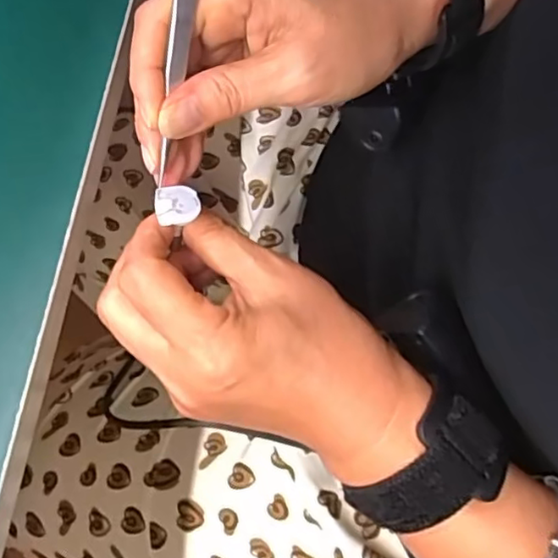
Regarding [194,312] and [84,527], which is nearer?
[194,312]

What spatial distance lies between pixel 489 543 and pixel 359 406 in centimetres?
6.4

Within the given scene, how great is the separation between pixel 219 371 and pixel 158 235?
0.06 meters

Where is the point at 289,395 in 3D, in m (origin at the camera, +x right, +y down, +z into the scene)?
(0.001, 0.039, 0.240)

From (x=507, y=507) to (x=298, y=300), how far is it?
0.10 m

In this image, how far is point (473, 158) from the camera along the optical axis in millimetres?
288

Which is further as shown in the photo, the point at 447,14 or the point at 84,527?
the point at 84,527

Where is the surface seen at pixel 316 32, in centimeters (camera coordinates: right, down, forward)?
(1.4, -9.6, 22.4)

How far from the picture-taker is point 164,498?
0.44 metres

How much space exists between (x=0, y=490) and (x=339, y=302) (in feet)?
0.47

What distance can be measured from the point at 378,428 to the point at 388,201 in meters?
0.14

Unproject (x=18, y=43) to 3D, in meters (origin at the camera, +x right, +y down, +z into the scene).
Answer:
(-0.126, -0.113, 0.259)

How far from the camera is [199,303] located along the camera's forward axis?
22.9 cm

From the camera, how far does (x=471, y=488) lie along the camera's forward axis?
25.4 cm

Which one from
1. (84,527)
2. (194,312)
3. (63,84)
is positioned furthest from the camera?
(84,527)

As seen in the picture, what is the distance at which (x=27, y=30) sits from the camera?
0.856 feet

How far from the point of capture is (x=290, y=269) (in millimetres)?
256

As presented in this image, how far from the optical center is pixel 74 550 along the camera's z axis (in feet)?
1.53

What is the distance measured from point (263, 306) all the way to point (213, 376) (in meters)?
0.03

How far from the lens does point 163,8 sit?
210 millimetres

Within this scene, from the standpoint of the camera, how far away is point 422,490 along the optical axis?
25.4 centimetres

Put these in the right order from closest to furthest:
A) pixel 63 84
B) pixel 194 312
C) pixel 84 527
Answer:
1. pixel 194 312
2. pixel 63 84
3. pixel 84 527
